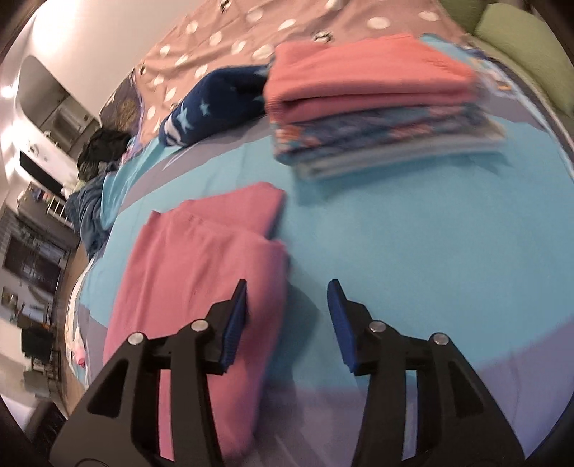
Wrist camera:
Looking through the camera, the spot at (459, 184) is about 14.0cm away.
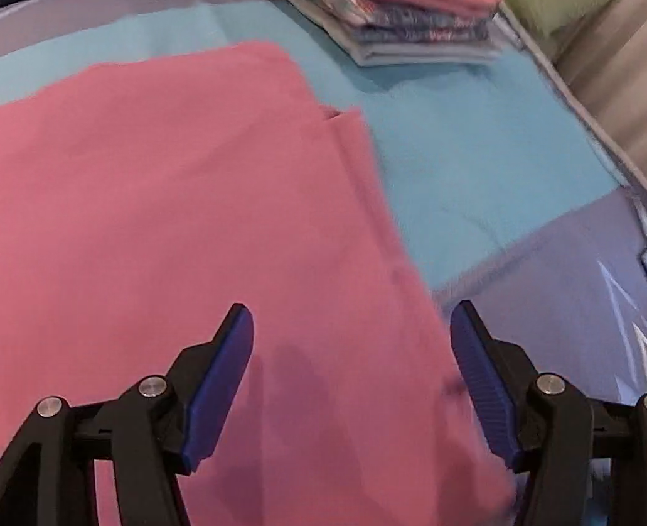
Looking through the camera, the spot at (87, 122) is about 16.7cm away.
